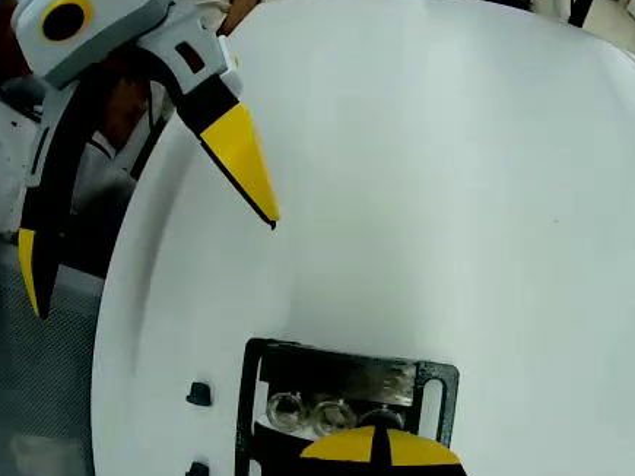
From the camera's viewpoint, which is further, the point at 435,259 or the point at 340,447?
the point at 435,259

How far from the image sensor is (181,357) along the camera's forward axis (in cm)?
20.7

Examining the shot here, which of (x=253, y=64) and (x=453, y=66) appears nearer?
(x=453, y=66)

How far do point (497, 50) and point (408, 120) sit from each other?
172 millimetres

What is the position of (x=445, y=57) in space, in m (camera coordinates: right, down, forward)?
(0.123, -0.197, 0.268)

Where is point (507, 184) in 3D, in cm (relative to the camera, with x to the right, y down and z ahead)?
(14.0, -4.5, 20.0)

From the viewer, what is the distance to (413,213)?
0.207 meters

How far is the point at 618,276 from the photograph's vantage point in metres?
0.152

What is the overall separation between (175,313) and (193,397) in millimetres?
68

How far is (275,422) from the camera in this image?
5.23 inches

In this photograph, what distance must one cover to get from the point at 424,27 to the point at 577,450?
1.467 feet

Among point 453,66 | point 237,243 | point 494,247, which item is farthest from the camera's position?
point 453,66

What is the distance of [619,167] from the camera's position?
0.598ft

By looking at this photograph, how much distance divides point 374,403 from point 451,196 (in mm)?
151

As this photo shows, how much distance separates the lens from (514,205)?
0.633 feet

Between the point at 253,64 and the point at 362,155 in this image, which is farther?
the point at 253,64

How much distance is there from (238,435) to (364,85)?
1.004 ft

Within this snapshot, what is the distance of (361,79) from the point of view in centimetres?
27.3

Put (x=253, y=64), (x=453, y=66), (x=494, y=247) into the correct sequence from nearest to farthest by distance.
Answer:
1. (x=494, y=247)
2. (x=453, y=66)
3. (x=253, y=64)

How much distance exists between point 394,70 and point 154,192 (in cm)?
26.1

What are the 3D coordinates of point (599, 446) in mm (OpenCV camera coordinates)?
(192, 141, 110)

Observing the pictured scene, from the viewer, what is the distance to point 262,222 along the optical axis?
0.760ft

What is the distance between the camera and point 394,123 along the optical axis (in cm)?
24.2
